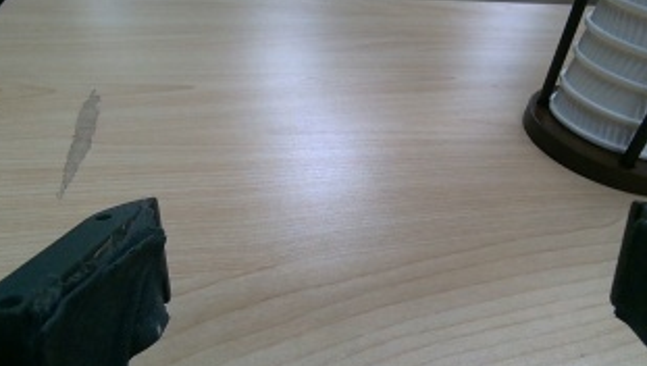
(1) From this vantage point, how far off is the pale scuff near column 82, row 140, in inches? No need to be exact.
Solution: Its depth is about 9 inches.
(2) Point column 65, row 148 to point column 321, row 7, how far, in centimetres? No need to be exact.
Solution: It comes to 28 centimetres.
